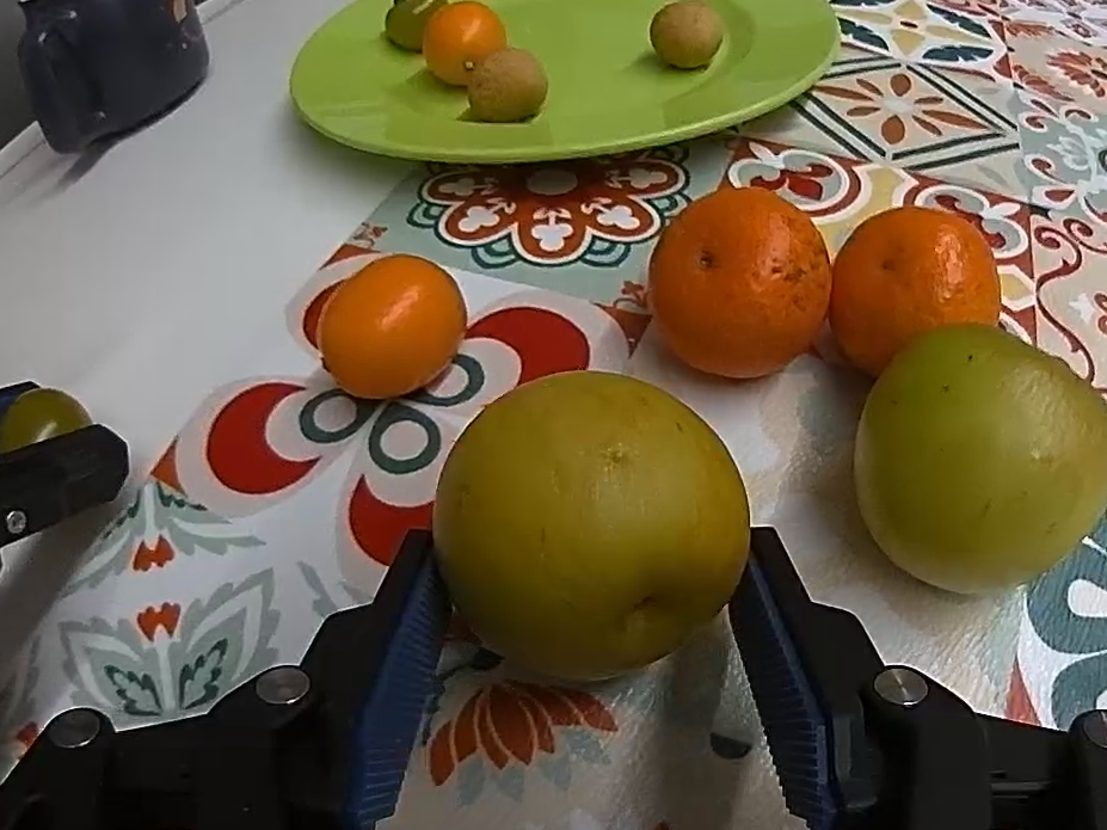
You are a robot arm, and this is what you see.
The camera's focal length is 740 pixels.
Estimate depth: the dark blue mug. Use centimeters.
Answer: It's 26.3 cm away.
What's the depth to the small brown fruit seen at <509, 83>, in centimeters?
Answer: About 23.0 cm.
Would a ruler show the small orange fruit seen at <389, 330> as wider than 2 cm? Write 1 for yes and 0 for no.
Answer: 1
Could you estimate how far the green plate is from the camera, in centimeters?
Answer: Approximately 32.3 cm.
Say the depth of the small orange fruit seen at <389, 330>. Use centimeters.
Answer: The small orange fruit seen at <389, 330> sits about 15.6 cm away.
